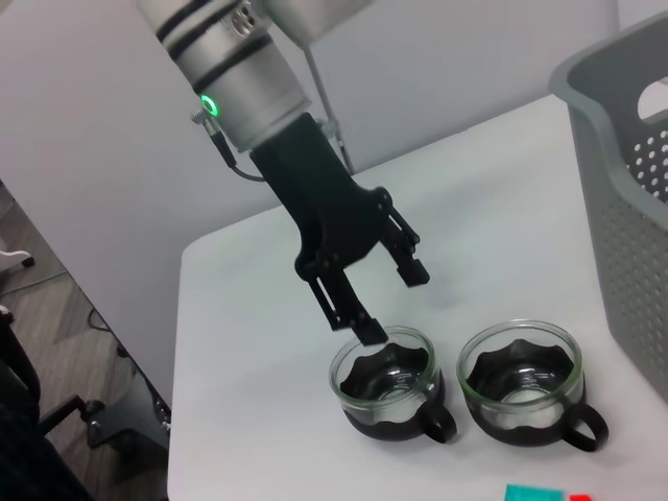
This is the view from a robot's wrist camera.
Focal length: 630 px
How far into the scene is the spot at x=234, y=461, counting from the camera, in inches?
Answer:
18.5 inches or so.
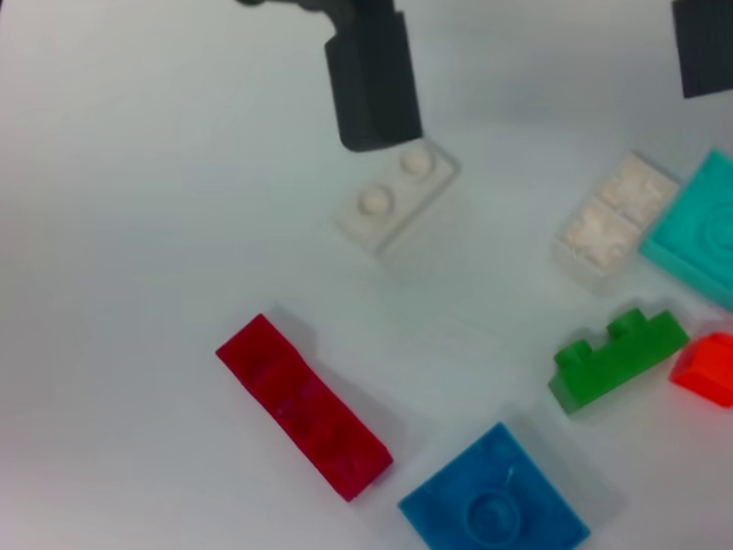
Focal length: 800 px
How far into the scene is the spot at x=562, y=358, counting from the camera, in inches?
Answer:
7.7 inches or so.
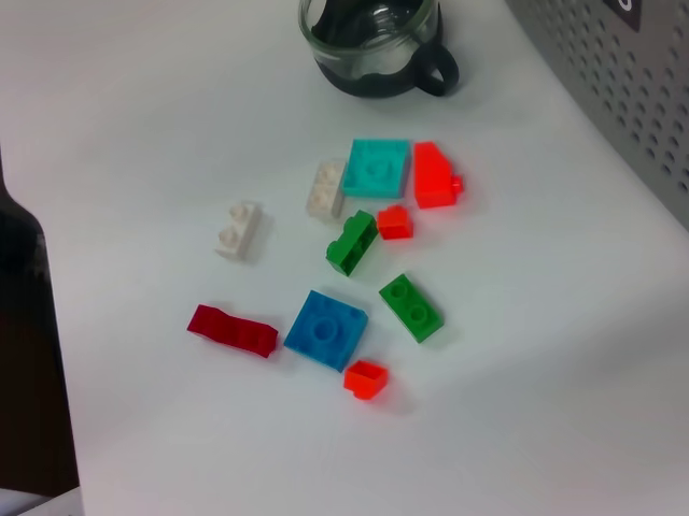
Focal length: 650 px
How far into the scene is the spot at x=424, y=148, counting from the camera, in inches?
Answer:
13.4 inches or so.
